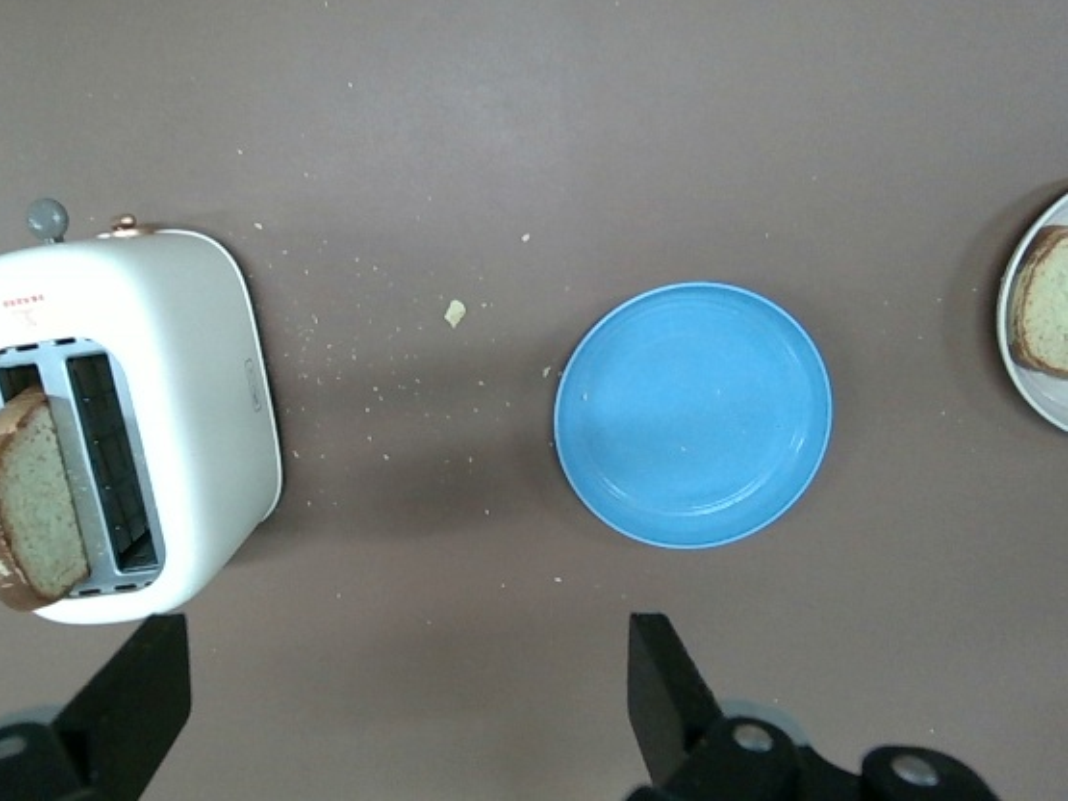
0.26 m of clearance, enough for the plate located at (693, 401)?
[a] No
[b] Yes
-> b
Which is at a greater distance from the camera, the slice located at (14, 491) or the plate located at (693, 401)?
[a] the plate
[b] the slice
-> a
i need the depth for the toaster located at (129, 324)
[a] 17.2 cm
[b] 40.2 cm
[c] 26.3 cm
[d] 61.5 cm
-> b
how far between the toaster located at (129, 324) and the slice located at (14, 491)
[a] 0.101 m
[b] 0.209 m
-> a
